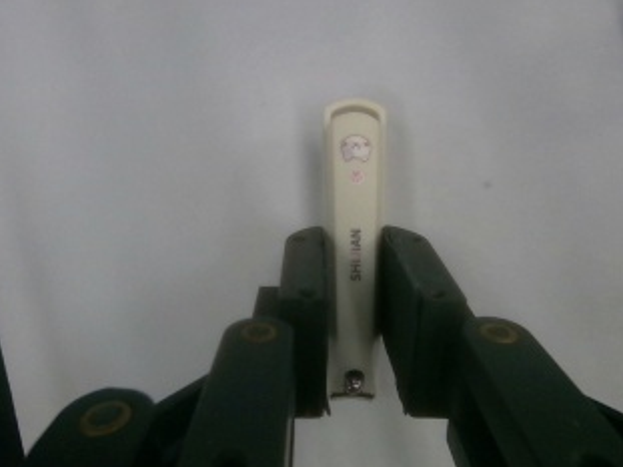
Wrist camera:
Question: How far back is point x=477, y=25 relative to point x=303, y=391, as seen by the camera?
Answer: Just about 1.9 inches.

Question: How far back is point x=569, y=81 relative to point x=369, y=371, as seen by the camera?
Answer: Just about 1.1 inches.

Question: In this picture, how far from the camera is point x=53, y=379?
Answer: Roughly 4.9 inches from the viewpoint.

